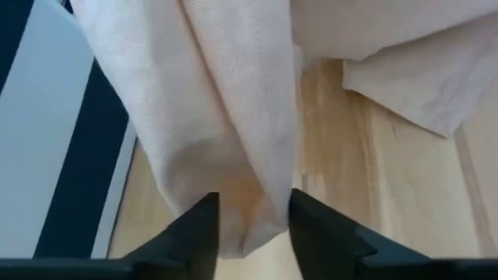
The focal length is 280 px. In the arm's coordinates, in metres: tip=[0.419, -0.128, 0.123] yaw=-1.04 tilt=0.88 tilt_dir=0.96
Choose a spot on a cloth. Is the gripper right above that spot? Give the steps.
Cloth: pixel (194, 55)
Where the gripper would land: (254, 206)
Offset right in the image ~ 0.002 m
Offset up in the image ~ 0.036 m
Image right, in the arm's axes = (cos(yaw), sin(yaw)) = (cos(-1.04), sin(-1.04)) = (0.506, -0.862)
Image up, in the arm's axes = (-sin(yaw), cos(yaw)) = (0.862, 0.506)
Move = offset right * image right + offset up * image up = 0.002 * (0.506, -0.862) + 0.036 * (0.862, 0.506) = (0.032, 0.016) m
New position = tip + move = (0.419, -0.128) + (0.032, 0.016) = (0.451, -0.112) m
Length of the move = sqrt(0.032**2 + 0.016**2) = 0.036 m
Lined up (within 0.02 m)? 0.036 >= 0.02, so no
